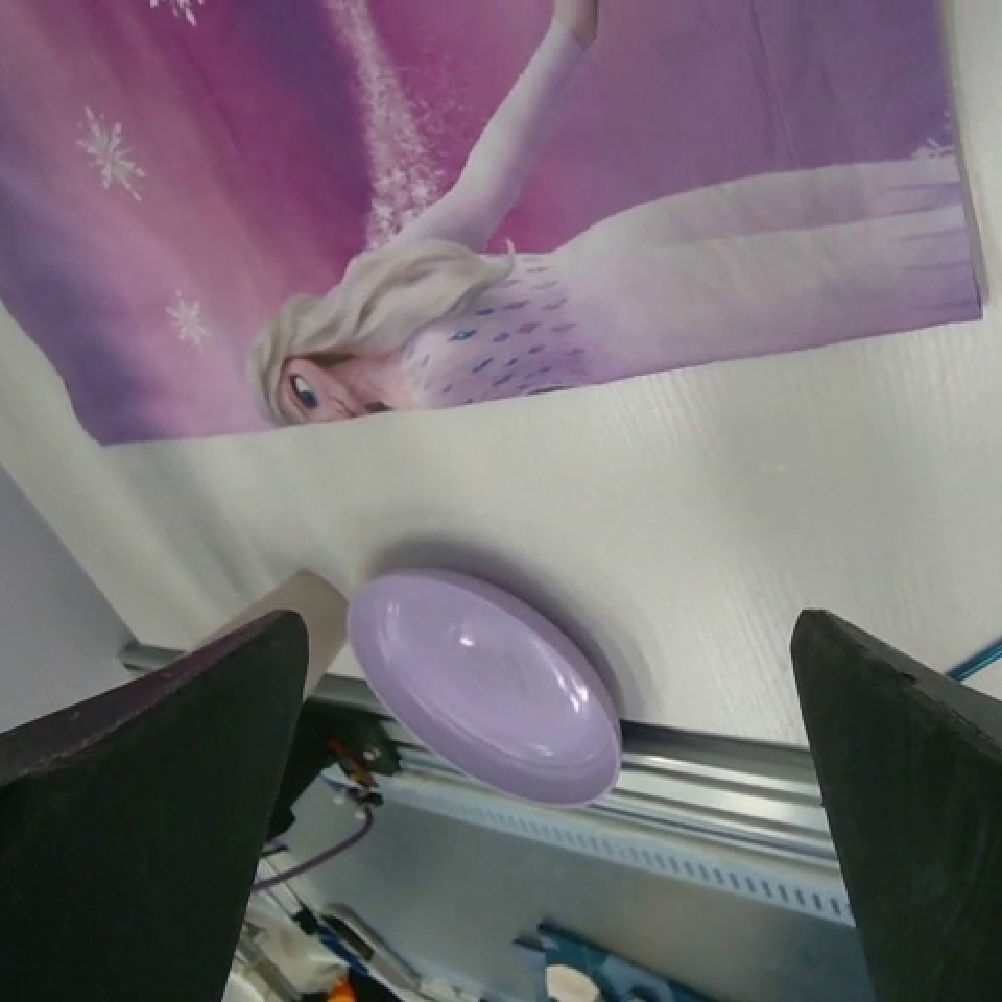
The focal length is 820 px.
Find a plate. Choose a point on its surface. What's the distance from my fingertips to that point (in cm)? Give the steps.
Where the fingertips would meet: pixel (547, 619), depth: about 14.9 cm
Plate: pixel (464, 662), depth: about 53.6 cm
Forward = object depth - fingertip depth = 53.6 - 14.9 = 38.7 cm
Right of the fingertips: about -6.4 cm
Down from the fingertips: about 8.1 cm
Total distance = sqrt(forward^2 + right^2 + down^2) = sqrt(38.7^2 + (-6.4)^2 + 8.1^2) = 40.1 cm
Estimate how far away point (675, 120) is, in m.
0.269
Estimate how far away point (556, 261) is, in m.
0.322
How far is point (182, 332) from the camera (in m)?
0.468
